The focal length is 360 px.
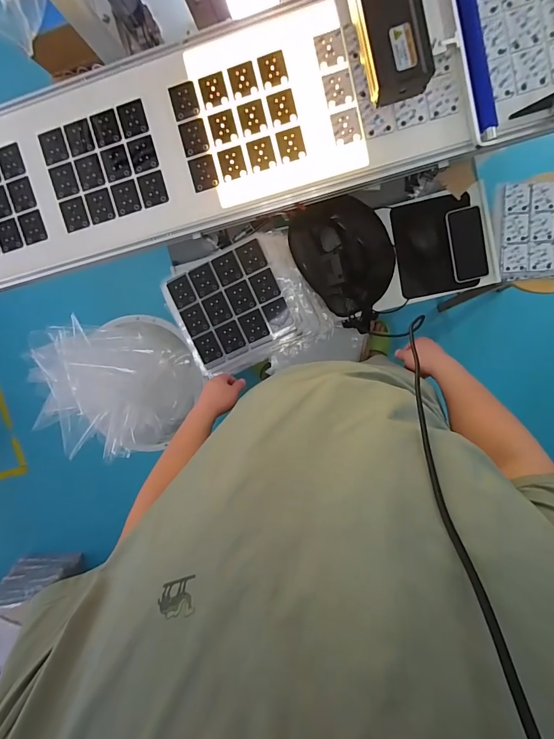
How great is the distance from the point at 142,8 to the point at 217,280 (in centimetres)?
63.6

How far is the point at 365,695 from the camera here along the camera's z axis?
0.560 feet

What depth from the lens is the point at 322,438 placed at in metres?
0.350

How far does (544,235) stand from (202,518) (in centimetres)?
101.7

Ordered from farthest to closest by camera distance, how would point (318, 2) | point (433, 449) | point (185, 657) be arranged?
point (318, 2) → point (433, 449) → point (185, 657)

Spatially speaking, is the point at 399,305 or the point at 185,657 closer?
the point at 185,657

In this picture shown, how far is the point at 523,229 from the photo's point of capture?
34.16 inches

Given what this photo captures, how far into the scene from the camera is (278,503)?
0.287 meters

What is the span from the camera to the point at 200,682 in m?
0.196

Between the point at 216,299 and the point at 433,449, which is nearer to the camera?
the point at 433,449

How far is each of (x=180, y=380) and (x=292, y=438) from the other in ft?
2.973

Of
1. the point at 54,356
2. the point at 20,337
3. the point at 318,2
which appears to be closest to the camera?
the point at 318,2

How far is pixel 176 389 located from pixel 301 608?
1062 mm

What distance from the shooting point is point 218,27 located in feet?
2.256

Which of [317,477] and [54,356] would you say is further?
[54,356]

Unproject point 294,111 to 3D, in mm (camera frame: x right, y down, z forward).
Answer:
(35, -502, 691)

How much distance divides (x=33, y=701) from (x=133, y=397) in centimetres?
93.0

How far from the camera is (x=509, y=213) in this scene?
2.849ft

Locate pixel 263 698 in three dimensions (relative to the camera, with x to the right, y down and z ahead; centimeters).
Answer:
(-0.6, 16.0, 18.1)

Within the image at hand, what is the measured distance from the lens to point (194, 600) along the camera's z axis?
23.4 cm

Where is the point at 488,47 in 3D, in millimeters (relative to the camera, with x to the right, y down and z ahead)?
(388, -589, 641)

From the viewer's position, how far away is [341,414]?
1.247 ft

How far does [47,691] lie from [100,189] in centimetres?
82.7
